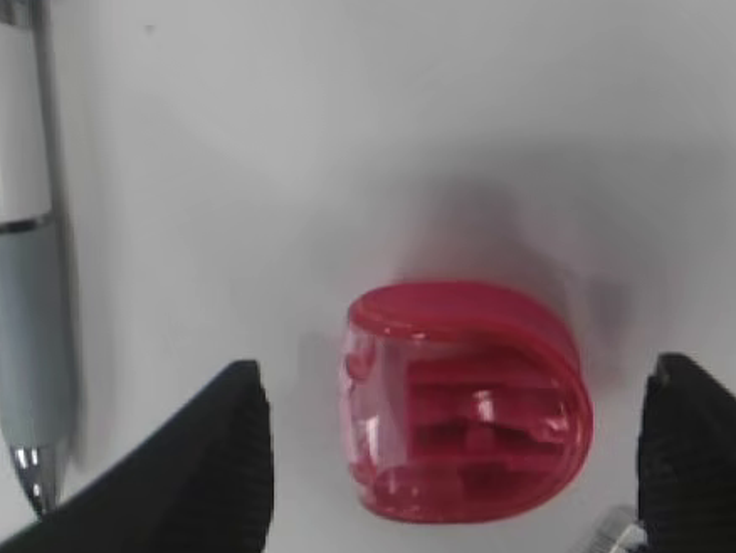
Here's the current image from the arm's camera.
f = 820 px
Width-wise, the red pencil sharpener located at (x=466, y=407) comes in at 4 cm.
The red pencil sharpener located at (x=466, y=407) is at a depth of 13 cm.
